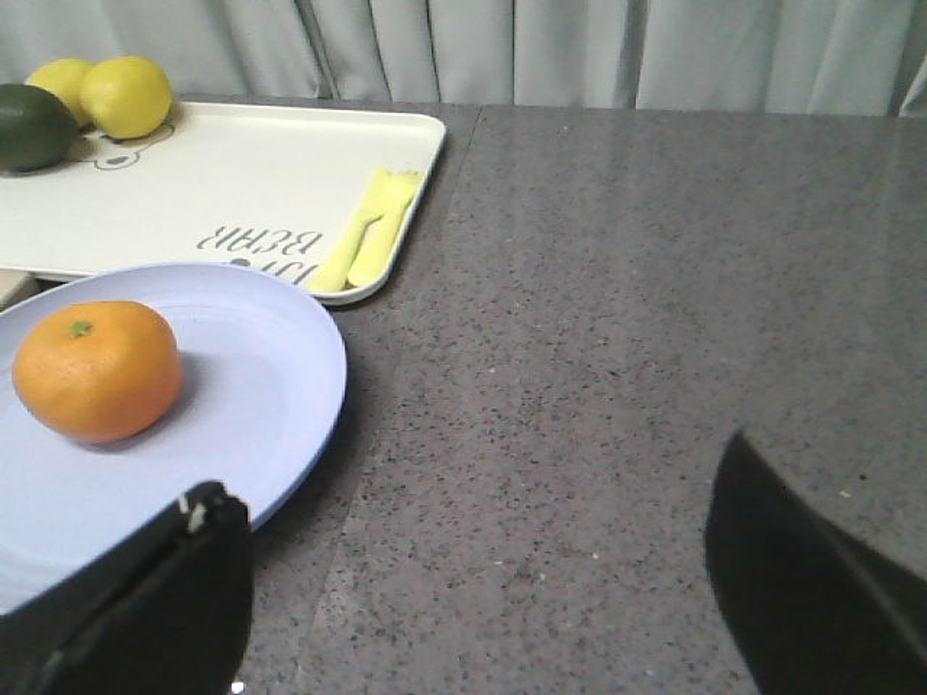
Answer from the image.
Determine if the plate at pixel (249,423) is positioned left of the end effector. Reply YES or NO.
YES
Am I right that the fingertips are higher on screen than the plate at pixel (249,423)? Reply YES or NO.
NO
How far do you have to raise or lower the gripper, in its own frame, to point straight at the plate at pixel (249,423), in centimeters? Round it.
down 11 centimeters
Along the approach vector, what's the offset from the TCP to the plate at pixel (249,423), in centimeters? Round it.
23 centimeters
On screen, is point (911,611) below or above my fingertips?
below
